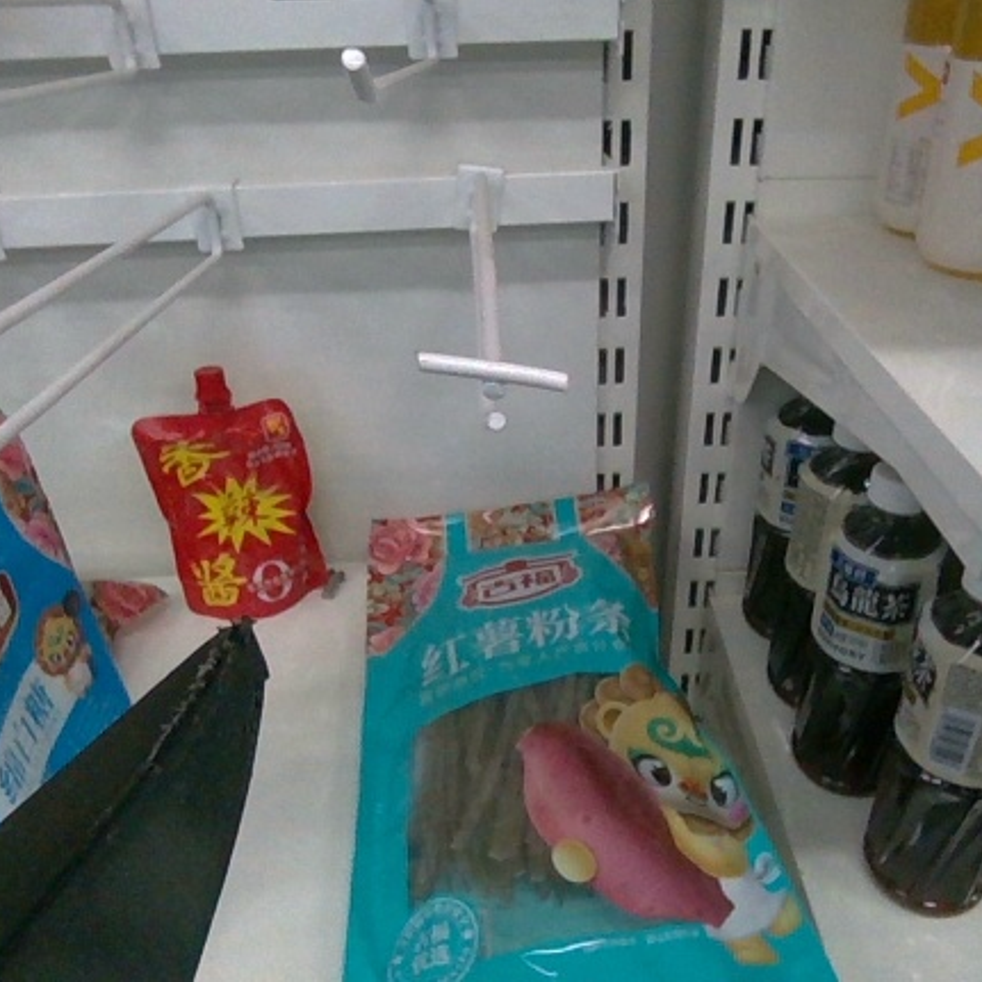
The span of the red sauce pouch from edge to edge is ninety-four millimetres.
